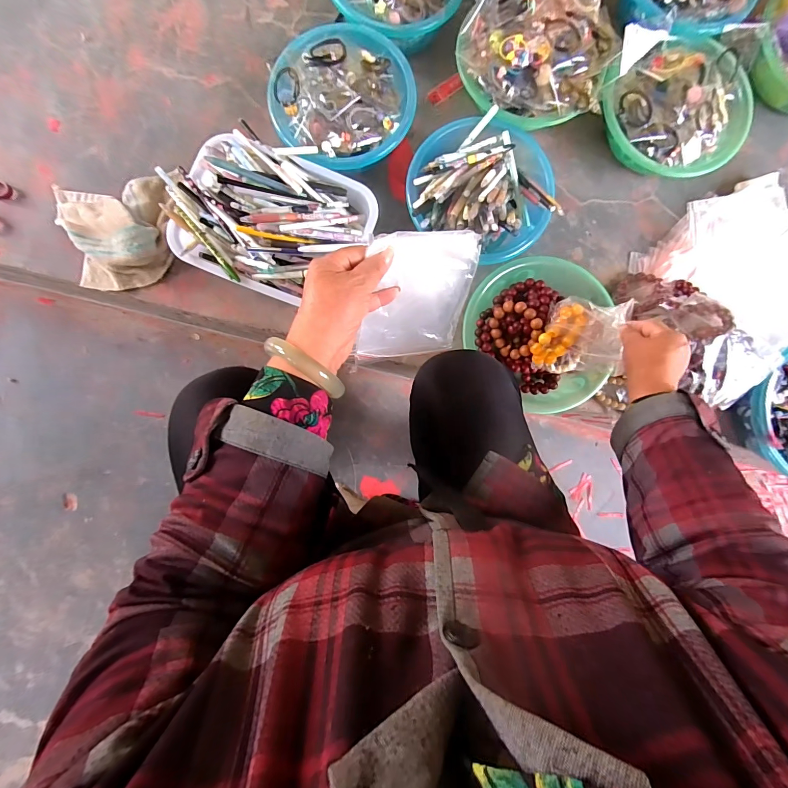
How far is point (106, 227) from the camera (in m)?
0.565
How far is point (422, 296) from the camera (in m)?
0.385
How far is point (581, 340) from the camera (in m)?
0.503
